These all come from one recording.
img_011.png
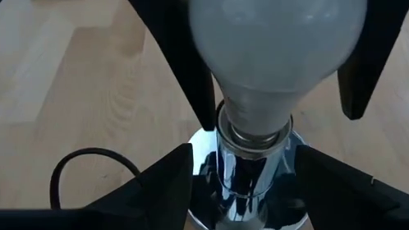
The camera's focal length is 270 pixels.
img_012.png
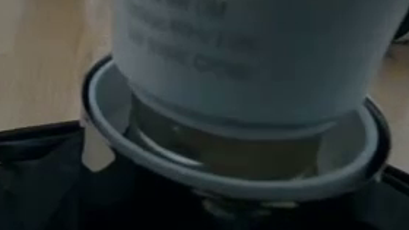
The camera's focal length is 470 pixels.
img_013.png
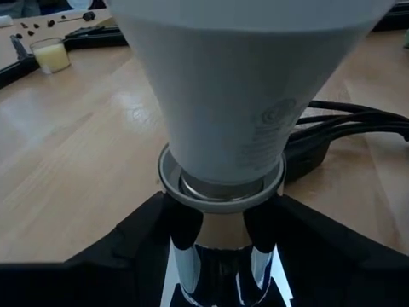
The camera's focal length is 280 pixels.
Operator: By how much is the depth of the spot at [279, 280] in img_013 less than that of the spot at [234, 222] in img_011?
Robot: 46 millimeters
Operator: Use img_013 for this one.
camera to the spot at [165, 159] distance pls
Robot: 84 millimeters
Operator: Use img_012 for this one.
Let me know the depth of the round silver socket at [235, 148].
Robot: 72 millimeters
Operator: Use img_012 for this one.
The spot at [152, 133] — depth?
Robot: 74 millimeters
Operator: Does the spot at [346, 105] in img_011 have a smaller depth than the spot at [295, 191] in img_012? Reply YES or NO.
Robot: NO
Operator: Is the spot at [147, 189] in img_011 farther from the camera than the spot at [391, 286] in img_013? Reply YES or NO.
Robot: YES
